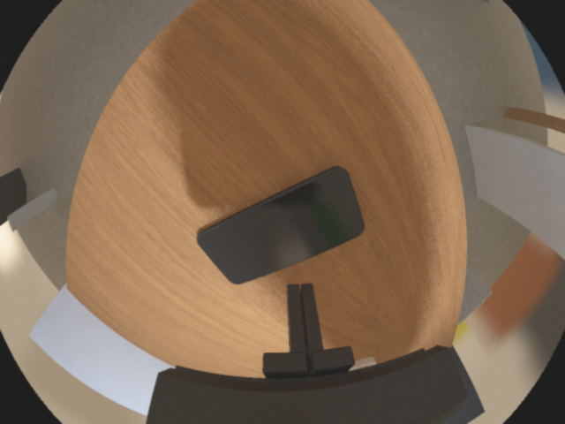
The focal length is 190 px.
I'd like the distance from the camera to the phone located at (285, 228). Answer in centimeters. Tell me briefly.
The phone located at (285, 228) has a depth from the camera of 16.5 centimeters.
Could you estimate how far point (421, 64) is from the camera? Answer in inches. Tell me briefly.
From where the picture was taken, point (421, 64) is about 25.9 inches away.
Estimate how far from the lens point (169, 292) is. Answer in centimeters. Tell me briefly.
Point (169, 292) is at a depth of 21.1 centimeters.
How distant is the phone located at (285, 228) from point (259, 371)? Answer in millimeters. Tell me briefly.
The segment joining point (259, 371) and the phone located at (285, 228) has a length of 422 millimeters.
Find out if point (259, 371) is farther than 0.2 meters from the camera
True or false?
True.
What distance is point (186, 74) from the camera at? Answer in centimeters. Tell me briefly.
Relative to the camera, point (186, 74) sits at a depth of 11.1 centimeters.
